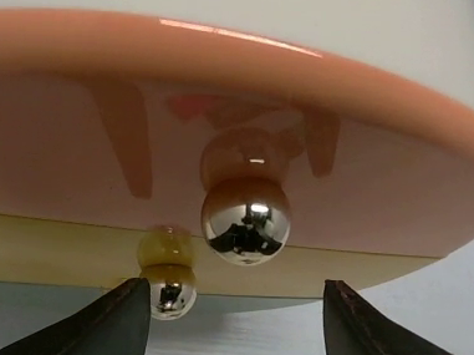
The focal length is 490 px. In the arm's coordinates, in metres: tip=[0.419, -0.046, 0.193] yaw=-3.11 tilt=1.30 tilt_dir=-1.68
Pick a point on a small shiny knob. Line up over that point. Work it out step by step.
Small shiny knob: at (245, 217)
Going straight down, the gripper lands at: (234, 290)
Error right in the picture ~ -0.015 m (measured in the arm's xy plane; from this camera angle, the point appears right of the landing spot)
Error up in the picture ~ 0.005 m
Picture right, in the arm's axes = (cos(yaw), sin(yaw)) = (cos(-3.11), sin(-3.11)) = (-1.000, -0.032)
Picture up, in the arm's axes = (-sin(yaw), cos(yaw)) = (0.032, -1.000)
Move = error right * picture right + error up * picture up = -0.015 * (-1.000, -0.032) + 0.005 * (0.032, -1.000) = (0.015, -0.005) m
New position = tip + move = (0.419, -0.046) + (0.015, -0.005) = (0.434, -0.051) m
Length of the move = sqrt(0.015**2 + (-0.005)**2) = 0.016 m
Lined up already (within 0.02 m)? 0.016 < 0.02, so yes
